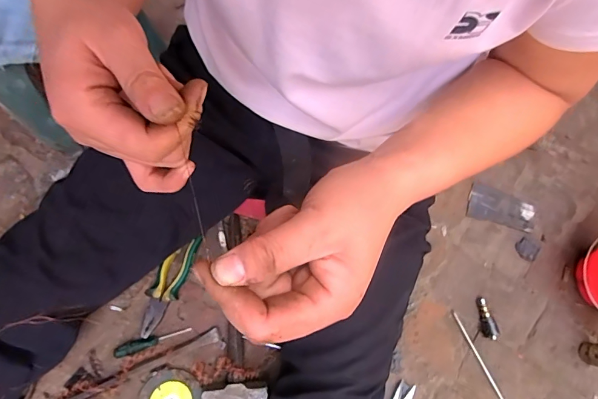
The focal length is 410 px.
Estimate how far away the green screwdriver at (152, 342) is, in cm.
69.2
